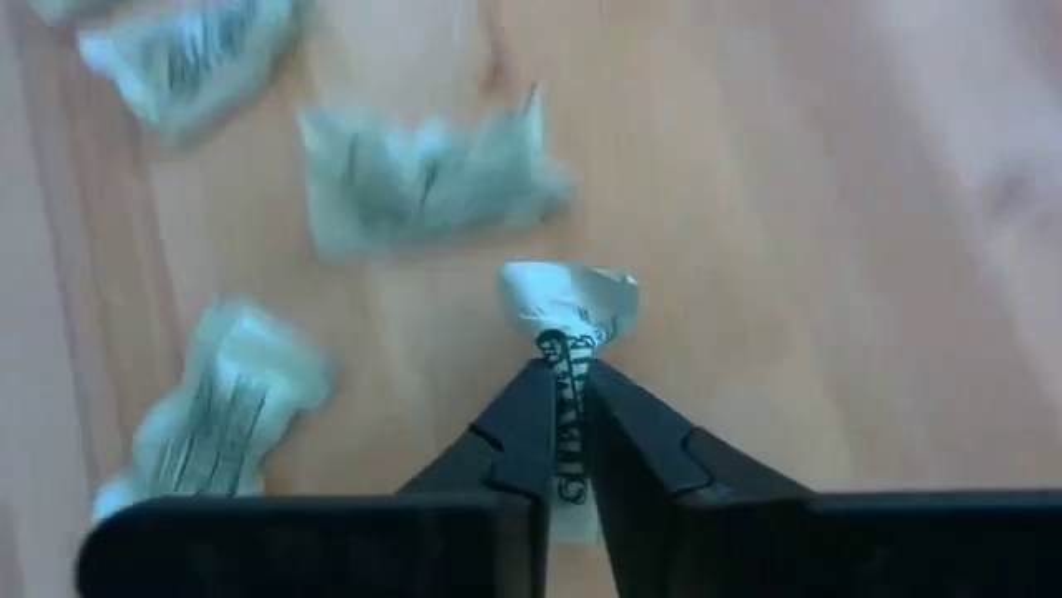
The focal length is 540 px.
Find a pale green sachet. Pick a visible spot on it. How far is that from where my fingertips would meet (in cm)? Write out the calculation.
Where the fingertips would meet: at (580, 389), depth ≈ 10.9 cm
Pale green sachet: at (256, 379), depth ≈ 11.5 cm
Forward = object depth − fingertip depth = 11.5 − 10.9 = 0.6 cm
Right of the fingertips ≈ -6.8 cm
Down from the fingertips ≈ -0.1 cm
Straight-line distance = √(forward² + right² + down²) = √(0.6² + (-6.8)² + (-0.1)²) = 6.8 cm
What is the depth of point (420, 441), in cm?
11.6
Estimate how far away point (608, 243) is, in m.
0.121
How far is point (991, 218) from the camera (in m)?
0.119
